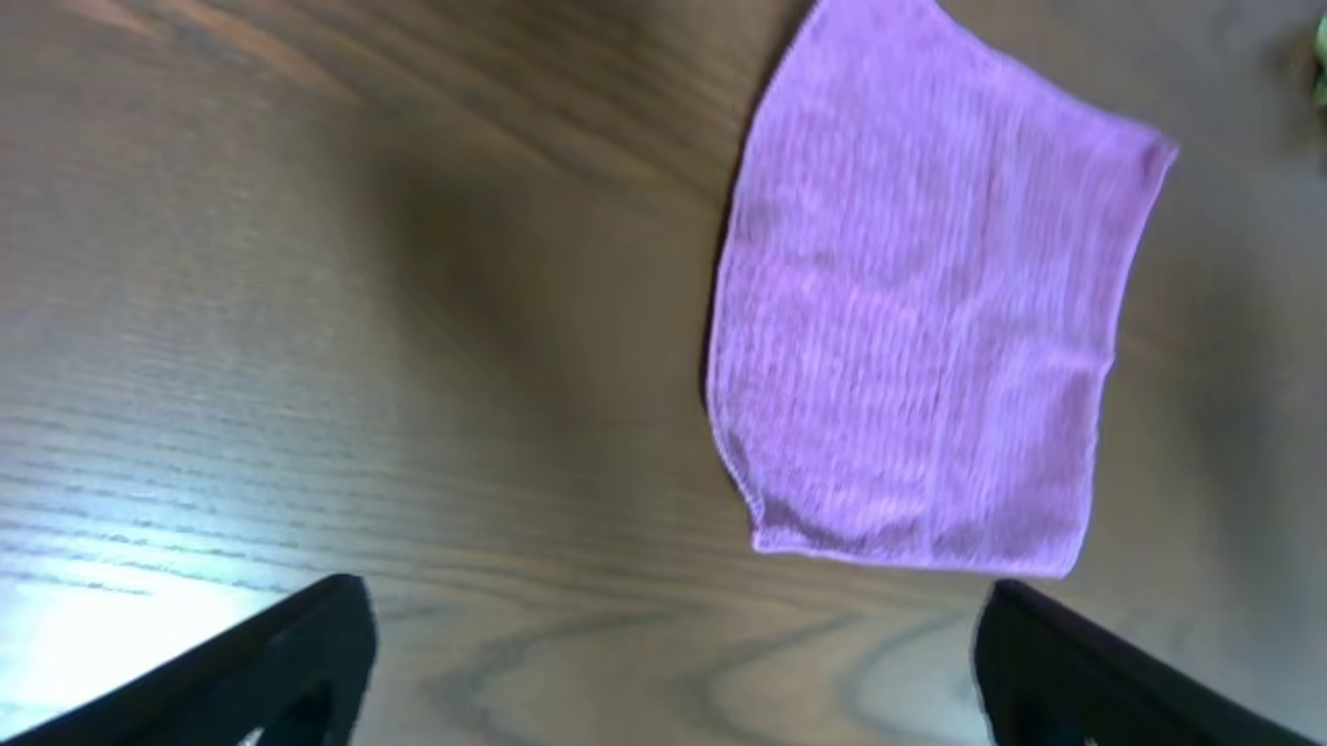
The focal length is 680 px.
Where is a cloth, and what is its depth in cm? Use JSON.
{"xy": [946, 193], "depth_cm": 37.1}
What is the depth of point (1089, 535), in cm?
45.4
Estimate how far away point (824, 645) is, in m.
0.355
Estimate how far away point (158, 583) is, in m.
0.224
